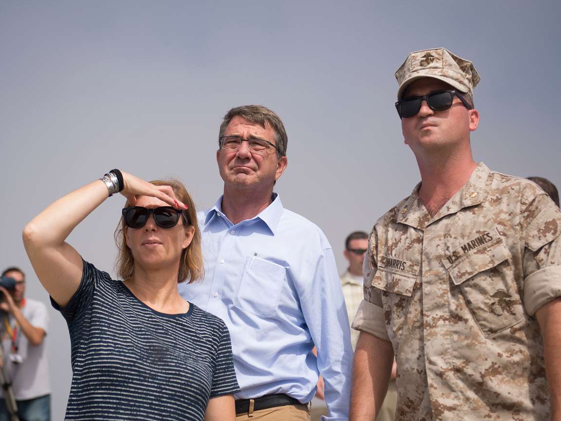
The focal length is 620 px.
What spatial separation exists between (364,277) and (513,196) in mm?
707

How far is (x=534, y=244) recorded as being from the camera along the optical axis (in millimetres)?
2106

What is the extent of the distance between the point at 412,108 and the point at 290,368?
48.9 inches

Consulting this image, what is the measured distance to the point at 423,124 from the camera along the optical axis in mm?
2355

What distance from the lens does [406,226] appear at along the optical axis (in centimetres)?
247

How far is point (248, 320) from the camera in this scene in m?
2.81

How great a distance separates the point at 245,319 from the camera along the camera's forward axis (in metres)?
2.82

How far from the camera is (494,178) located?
2.34 metres

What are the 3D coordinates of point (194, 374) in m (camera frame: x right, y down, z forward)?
(-0.30, 0.58, 2.20)

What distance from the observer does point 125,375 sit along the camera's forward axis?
209 centimetres

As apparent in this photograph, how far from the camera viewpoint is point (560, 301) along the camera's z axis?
2.01 metres

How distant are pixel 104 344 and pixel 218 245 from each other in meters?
1.00

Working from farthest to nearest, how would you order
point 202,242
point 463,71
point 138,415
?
1. point 202,242
2. point 463,71
3. point 138,415

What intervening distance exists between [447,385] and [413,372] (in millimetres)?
152

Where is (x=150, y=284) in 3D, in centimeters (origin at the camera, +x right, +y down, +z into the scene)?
(-52, 30, 246)

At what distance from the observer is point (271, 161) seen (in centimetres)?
314

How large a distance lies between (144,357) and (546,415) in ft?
4.33

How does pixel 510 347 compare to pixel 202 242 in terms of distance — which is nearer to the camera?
pixel 510 347

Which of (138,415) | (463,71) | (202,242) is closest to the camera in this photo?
(138,415)

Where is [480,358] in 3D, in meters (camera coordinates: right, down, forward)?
(0.66, 0.49, 2.11)

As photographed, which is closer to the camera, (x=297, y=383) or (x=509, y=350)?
(x=509, y=350)

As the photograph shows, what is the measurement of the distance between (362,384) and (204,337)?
2.12ft
